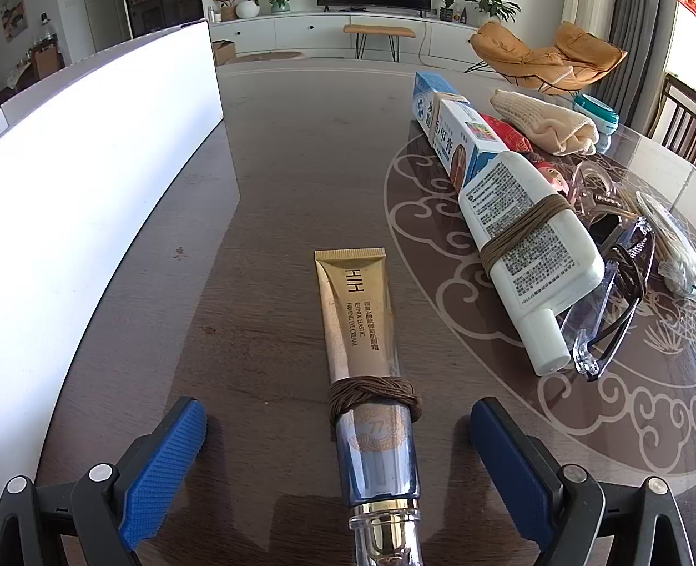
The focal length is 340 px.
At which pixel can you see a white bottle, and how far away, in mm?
(530, 244), 134 mm

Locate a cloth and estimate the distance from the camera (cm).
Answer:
(543, 121), 25.0 cm

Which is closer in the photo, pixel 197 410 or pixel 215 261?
pixel 197 410

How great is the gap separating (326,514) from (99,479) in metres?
0.07

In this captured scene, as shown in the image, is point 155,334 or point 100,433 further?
point 155,334

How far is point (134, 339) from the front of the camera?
0.13 metres

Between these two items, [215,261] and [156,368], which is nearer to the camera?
[156,368]

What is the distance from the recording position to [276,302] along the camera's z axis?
5.86 inches

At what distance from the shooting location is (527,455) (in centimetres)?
7.3

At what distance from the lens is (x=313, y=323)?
0.467ft

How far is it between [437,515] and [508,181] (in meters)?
0.15

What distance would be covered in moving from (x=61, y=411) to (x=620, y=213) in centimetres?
28.7

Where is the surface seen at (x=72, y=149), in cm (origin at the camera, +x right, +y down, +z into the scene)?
(-12.6, -6.6, 11.2)

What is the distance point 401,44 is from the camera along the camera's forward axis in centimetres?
215.4

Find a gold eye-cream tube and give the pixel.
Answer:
(366, 366)

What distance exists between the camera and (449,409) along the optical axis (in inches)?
4.67

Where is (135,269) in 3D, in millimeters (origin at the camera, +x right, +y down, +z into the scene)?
(-116, -9, 162)

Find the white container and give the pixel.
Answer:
(38, 210)

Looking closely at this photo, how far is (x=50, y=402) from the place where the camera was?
0.336 feet

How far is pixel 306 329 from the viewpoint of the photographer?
0.460 ft

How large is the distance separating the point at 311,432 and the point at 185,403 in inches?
1.79
